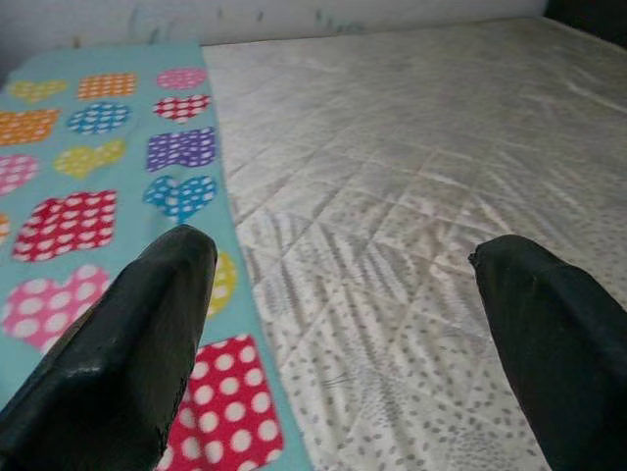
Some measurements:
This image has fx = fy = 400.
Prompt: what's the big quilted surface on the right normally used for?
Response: sleeping or lying on

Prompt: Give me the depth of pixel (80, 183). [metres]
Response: Estimated at 0.693 m.

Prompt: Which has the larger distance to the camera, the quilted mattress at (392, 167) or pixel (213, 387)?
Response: the quilted mattress at (392, 167)

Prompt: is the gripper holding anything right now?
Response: no, it's empty

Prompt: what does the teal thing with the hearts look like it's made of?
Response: fabric

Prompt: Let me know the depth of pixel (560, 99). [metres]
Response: The camera is 0.975 m from pixel (560, 99).

